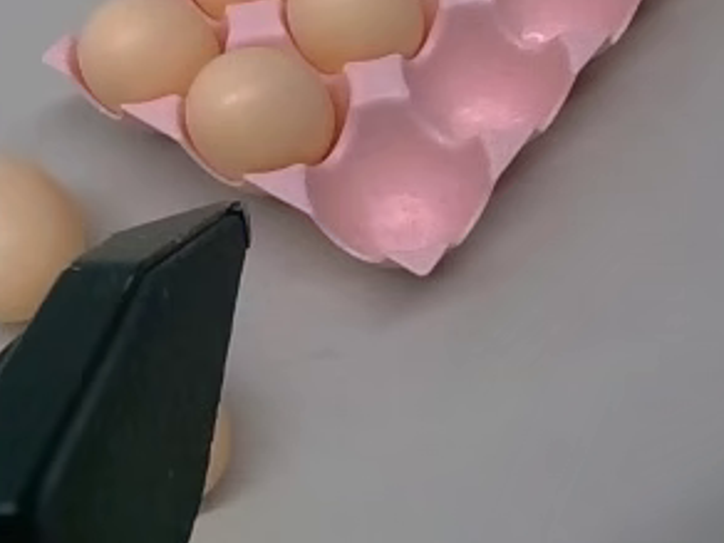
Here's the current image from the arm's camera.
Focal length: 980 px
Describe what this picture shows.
A dark gripper finger is near a pink egg tray holding some light brown eggs, with more eggs lying on a grey surface.
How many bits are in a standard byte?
Eight
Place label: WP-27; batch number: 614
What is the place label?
WP-27
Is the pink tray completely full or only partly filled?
Only partly filled
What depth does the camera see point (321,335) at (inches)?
10.3 inches
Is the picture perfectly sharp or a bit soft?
A bit soft
